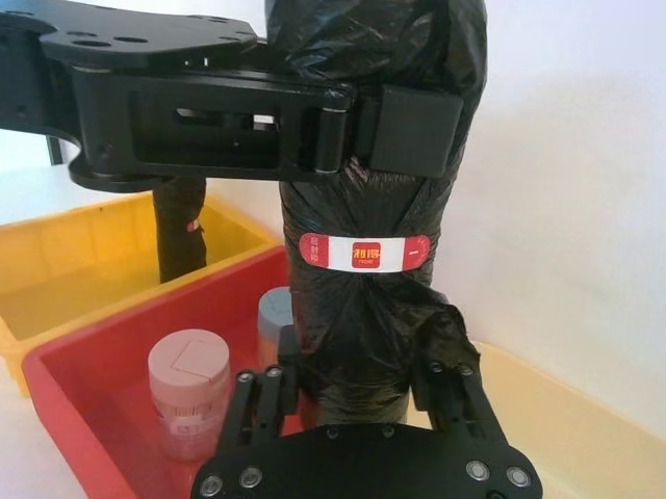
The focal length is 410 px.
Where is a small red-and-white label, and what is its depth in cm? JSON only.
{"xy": [385, 255], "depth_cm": 12.0}
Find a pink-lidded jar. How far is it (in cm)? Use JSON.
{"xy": [188, 361], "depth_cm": 25.4}
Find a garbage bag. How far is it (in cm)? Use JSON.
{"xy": [361, 322], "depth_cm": 13.2}
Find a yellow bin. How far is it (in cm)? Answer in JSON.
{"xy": [79, 265], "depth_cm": 44.4}
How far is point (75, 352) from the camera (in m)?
0.278
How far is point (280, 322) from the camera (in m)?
0.296
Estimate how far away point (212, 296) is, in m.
0.357
